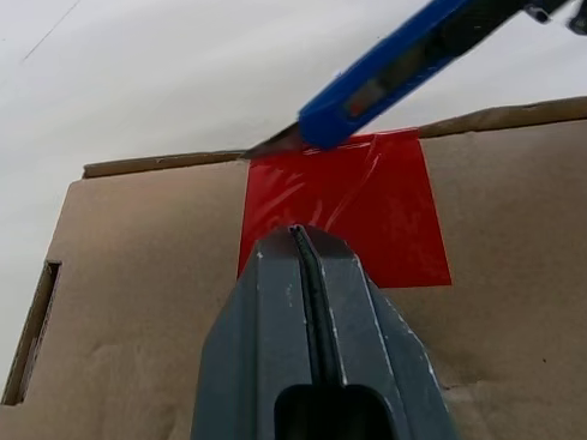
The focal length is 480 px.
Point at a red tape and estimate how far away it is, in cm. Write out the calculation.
Position in the image: (346, 206)
Edges: (244, 216), (434, 207)
Apparent span = sqrt((434 - 244)^2 + (216 - 207)^2) = 190 px
Actual span: about 4.3 cm
Depth = focal length * actual span / apparent span = 480 * 4.3 / 190 = 10.9 cm
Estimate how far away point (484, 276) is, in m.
0.095
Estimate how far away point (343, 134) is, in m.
0.111
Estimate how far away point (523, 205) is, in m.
0.103
